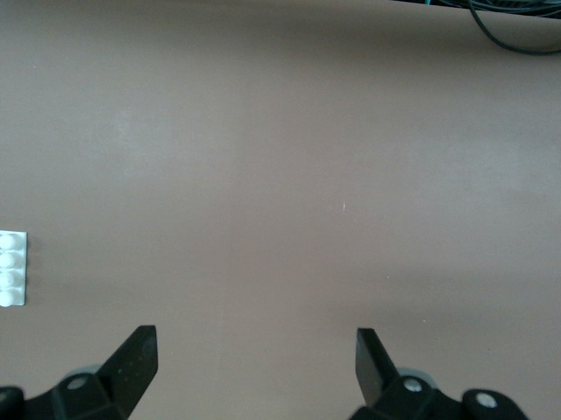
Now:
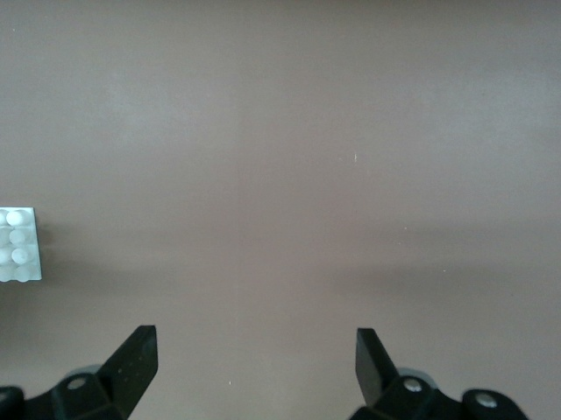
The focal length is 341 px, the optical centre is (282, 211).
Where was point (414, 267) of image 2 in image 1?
[395, 315]
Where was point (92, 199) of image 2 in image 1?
[87, 228]
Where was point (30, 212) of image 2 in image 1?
[22, 236]
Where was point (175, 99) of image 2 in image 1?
[178, 140]
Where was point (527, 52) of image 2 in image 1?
[501, 123]
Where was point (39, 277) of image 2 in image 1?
[21, 303]
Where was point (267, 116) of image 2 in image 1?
[264, 162]
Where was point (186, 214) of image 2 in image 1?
[177, 249]
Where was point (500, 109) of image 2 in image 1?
[478, 172]
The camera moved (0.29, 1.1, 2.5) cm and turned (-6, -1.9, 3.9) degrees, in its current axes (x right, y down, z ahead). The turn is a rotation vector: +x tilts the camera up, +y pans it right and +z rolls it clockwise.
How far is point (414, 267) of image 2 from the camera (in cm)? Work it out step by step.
Same point in image 1: (395, 315)
Lens distortion: small
Corrected for the turn = (395, 315) rotated by (6, 1.9, -3.9) degrees = (410, 270)
Shift in x = 410 - 414 = -4 px, too small to triangulate
Depth by eye ≈ 57.4 cm
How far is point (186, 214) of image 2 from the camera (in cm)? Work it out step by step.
Same point in image 1: (177, 249)
Lens distortion: small
Corrected for the turn = (177, 249) rotated by (6, 1.9, -3.9) degrees = (192, 220)
Shift in x = 192 - 186 = 6 px, too small to triangulate
Depth by eye ≈ 56.8 cm
